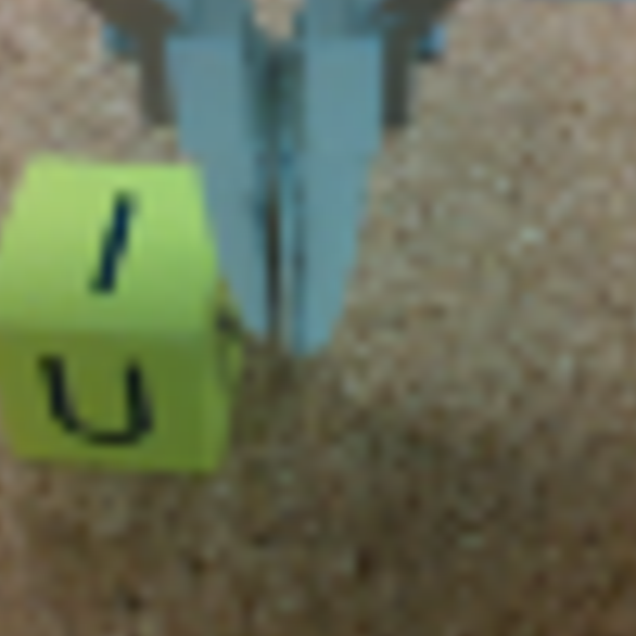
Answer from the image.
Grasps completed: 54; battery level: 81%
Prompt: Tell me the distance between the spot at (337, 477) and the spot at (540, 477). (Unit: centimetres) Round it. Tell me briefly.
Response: About 3 cm, straight-line.

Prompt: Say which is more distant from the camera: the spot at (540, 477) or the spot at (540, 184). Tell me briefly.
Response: Probably the spot at (540, 184).

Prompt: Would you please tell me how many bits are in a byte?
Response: Eight bits

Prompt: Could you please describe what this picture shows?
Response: A blurry close-up shows a two-fingered gripper reaching down beside a bright object with dark markings, on a speckled brown surface.

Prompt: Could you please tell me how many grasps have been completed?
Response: 54 grasps

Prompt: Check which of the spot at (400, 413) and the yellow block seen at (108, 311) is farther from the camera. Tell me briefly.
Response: My answer is the spot at (400, 413).

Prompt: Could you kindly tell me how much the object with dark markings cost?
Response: The photo can't tell us that.

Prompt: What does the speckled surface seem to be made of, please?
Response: It looks like cork.

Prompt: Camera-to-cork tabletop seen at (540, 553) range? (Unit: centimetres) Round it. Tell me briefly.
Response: It's 21 cm away.

